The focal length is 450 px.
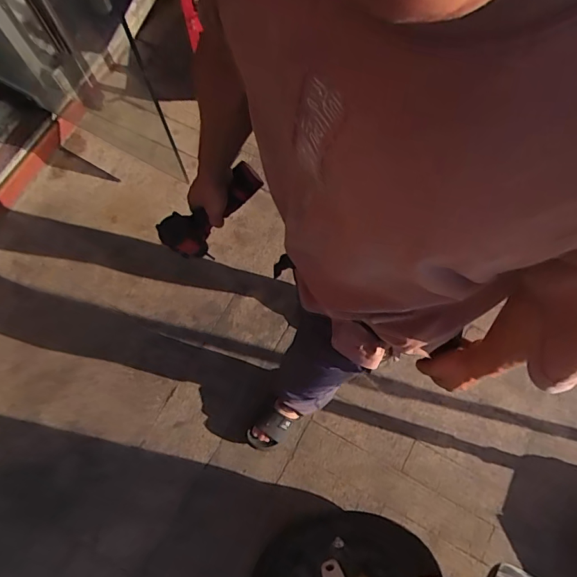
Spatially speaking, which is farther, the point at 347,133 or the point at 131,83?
the point at 131,83

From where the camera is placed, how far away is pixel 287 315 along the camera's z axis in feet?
4.508

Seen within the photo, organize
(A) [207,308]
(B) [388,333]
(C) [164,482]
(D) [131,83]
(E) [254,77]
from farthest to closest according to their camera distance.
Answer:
(D) [131,83] > (A) [207,308] > (C) [164,482] > (B) [388,333] > (E) [254,77]

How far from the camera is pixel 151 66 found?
155.1 centimetres

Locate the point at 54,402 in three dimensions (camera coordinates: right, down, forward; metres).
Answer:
(-0.666, 0.324, 1.272)

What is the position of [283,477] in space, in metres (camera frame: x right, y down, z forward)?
(-0.013, 0.520, 1.229)

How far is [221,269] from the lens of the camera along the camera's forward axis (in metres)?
1.399

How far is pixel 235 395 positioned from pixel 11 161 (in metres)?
1.004

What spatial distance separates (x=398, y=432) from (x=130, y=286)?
36.06 inches

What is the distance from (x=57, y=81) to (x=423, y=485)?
5.393 feet

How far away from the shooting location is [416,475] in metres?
1.255

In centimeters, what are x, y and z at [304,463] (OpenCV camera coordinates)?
(4.4, 48.7, 124.4)

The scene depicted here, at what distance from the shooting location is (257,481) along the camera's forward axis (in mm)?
1240

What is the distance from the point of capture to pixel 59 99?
55.75 inches

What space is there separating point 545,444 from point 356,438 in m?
0.534

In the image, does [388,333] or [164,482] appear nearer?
[388,333]

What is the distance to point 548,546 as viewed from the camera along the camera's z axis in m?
1.190

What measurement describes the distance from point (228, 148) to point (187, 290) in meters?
0.819

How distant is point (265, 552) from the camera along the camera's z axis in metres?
1.116

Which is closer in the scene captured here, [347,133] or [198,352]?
[347,133]

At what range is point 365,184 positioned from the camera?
29.1 cm

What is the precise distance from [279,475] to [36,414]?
2.291ft

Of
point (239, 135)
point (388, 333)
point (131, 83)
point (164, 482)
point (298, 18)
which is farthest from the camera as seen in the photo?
point (131, 83)
